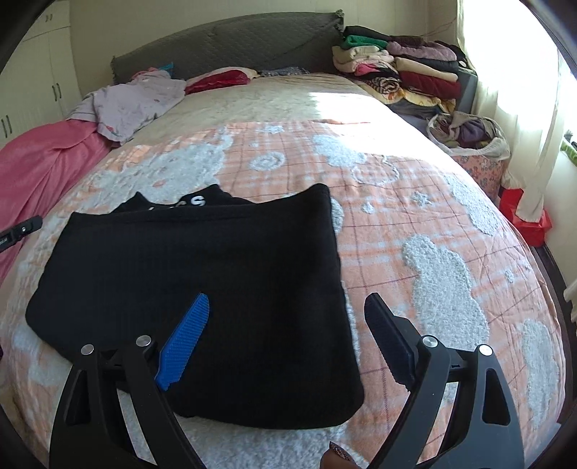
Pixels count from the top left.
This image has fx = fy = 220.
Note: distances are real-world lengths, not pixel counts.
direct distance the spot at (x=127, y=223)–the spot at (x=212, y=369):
23.4 cm
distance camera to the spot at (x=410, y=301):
17.0 cm
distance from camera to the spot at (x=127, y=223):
24.9 cm
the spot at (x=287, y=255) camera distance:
18.7 cm
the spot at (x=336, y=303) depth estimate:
15.6 cm
